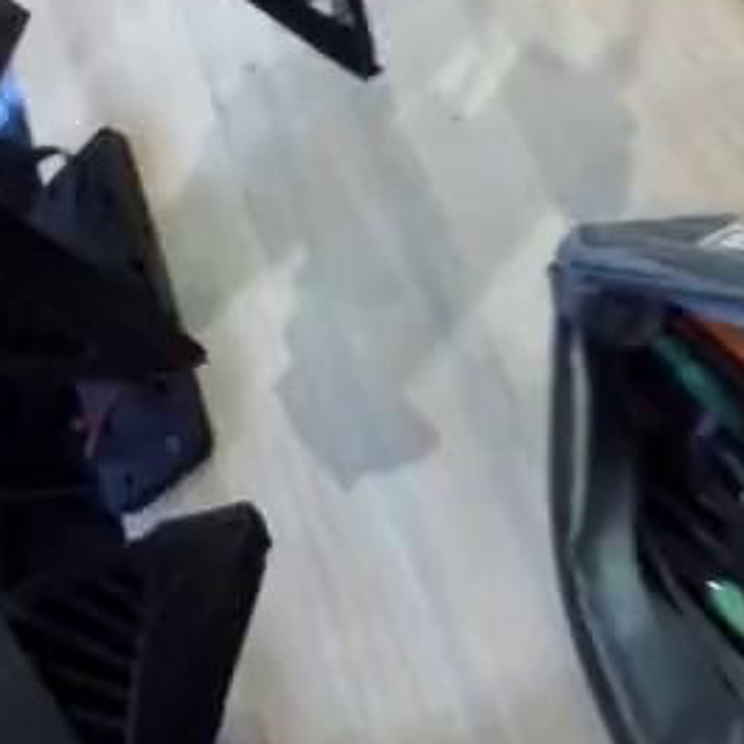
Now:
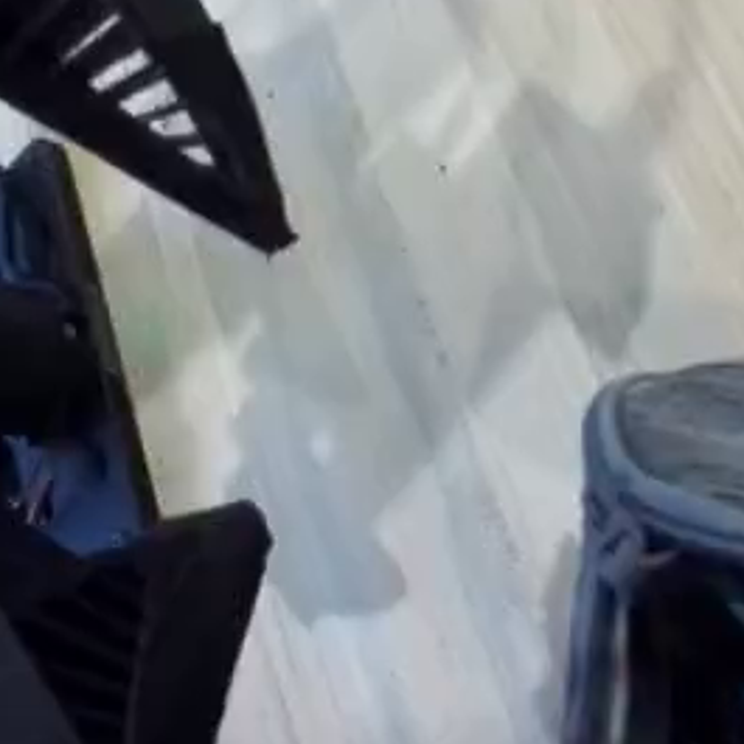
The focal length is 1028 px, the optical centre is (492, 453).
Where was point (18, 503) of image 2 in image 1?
[81, 426]
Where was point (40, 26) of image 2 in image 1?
out of view
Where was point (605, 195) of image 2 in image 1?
[585, 124]
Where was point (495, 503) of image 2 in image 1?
[502, 366]
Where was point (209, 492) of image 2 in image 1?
[256, 396]
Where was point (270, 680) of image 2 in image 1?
[311, 540]
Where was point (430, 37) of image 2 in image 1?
[446, 22]
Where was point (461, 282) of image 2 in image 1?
[473, 201]
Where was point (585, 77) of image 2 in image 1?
[569, 40]
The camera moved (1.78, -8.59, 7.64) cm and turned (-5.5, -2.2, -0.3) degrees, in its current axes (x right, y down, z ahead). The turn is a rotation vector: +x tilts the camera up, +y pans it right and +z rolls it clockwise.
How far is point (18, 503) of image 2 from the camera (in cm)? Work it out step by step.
Match in image 1: (81, 426)
Lens distortion: small
With the camera's turn undone = (81, 426) rotated by (5.5, 2.2, 0.3) degrees = (124, 326)
Disparity in y = 326 - 503 = -177 px
Pixels from centre = 326 - 453 = -127 px
Depth = (focal length * move down - pixels from centre * move ahead) / disparity = (1028 * (-8.59) - (-127) * 7.64) / (-177) = (-8830.52 - (-970.28)) / (-177) = -7860.24 / (-177) = 44.4 cm
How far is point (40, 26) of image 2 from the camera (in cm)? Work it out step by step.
Match in image 1: out of view, so can't triangulate
Depth by eye ~ 16.4 cm
